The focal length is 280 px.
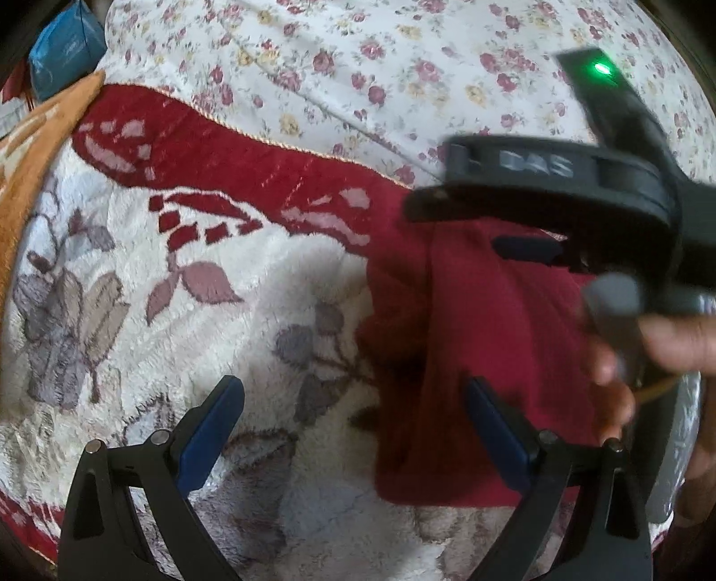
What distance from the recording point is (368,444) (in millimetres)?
125

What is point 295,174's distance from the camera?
0.25 metres

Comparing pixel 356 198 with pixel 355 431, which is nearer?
pixel 355 431

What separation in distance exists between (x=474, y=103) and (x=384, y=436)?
1.041 ft

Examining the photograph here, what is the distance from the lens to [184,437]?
0.07 m

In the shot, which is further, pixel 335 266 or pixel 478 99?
pixel 478 99

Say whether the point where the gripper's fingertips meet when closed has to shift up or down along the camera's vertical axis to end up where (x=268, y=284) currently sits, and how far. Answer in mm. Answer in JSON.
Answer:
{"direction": "up", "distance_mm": 45}

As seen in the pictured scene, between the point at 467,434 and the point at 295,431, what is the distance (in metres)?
0.08

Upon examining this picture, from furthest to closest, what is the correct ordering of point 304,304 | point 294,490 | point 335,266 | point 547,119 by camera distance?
point 547,119
point 335,266
point 304,304
point 294,490

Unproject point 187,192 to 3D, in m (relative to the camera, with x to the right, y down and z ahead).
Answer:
(-0.159, -0.102, 0.213)

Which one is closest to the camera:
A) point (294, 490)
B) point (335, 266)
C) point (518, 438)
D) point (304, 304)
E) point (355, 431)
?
point (518, 438)

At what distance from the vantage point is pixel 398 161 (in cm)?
27.3

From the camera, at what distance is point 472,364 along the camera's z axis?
4.75 inches

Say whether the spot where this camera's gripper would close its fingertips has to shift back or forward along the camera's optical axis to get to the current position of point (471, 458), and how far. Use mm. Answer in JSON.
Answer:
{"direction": "back", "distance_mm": 35}

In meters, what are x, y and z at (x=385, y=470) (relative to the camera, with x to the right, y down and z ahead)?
(0.015, 0.082, 0.114)

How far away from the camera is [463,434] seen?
0.333ft

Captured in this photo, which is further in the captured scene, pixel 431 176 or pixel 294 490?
pixel 431 176

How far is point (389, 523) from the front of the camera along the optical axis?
10.2cm

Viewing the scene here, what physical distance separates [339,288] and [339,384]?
62 millimetres

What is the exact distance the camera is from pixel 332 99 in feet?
0.77

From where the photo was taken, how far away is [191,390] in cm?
12.9

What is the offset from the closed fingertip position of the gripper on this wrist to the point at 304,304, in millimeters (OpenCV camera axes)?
(-29, -32, 27)

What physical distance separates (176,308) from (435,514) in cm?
20.0

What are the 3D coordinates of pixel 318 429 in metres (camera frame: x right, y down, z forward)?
(-0.018, 0.065, 0.127)

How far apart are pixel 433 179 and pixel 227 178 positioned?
22.0cm

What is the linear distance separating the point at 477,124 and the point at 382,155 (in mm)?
114

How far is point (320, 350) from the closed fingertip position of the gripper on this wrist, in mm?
27
